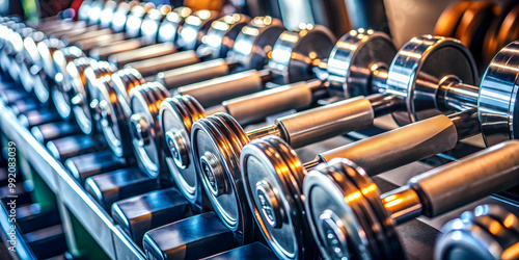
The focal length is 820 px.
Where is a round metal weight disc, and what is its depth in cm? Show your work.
Pixel: (221, 167)
Edges: (211, 115), (235, 232)
Size in pixels = √((235 − 211)² + (232 − 115)²) = 119 px
Physical size ≈ 16.5 cm
Depth = focal length × physical size ÷ size in pixels = 820 × 16.5 ÷ 119 = 113.7 cm
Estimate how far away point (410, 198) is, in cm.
95.9
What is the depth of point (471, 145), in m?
1.264
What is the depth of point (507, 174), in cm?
97.4
